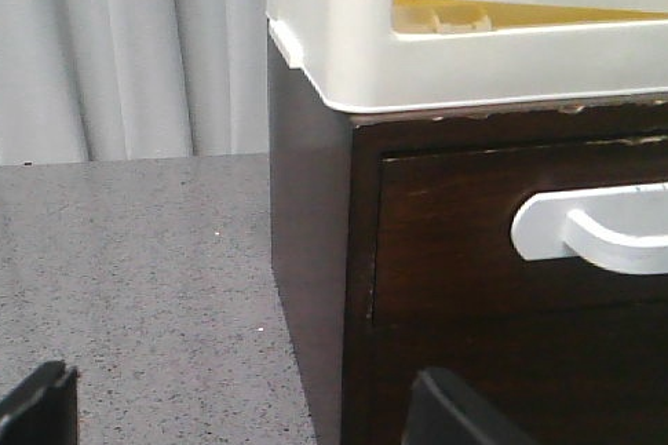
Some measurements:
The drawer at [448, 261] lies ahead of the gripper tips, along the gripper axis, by 16.0 cm.
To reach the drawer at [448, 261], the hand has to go right.
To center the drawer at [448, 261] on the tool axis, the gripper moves 8.7 cm right and 4.3 cm down.
